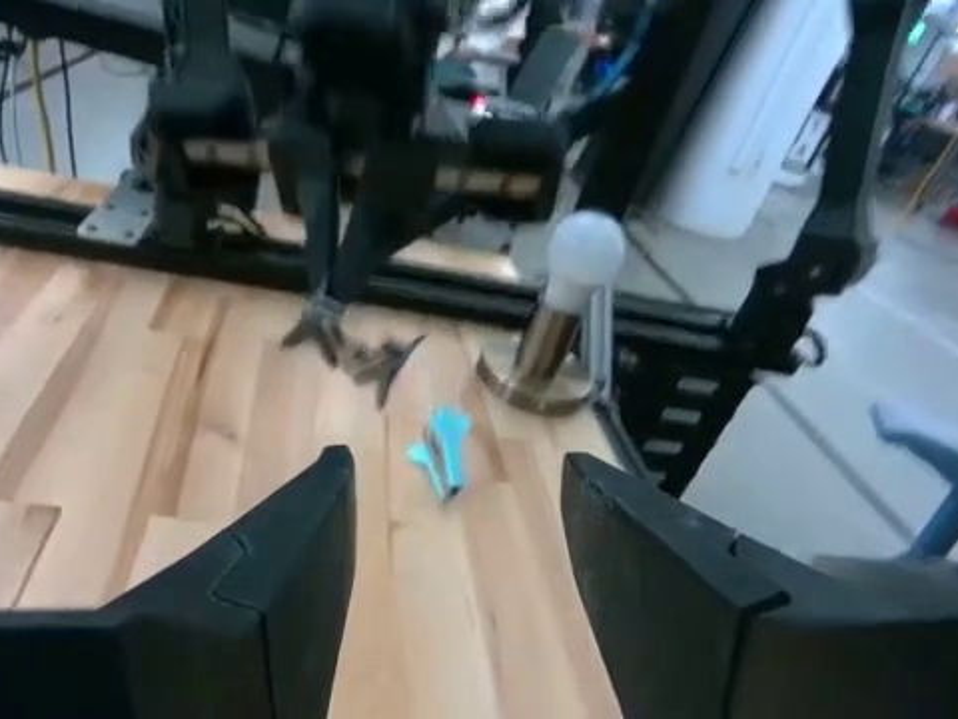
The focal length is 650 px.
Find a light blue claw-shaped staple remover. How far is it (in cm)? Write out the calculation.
Location: (434, 452)
Edges: (435, 491), (441, 406)
Size in the image = sqrt((441 - 435)^2 + (491 - 406)^2) = 85 px
True size ≈ 5.7 cm
Depth = focal length * true size / size in the image = 650 * 5.7 / 85 = 43.6 cm
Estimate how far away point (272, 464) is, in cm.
40.6
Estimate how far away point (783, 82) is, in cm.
327.8
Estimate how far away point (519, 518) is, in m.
0.421
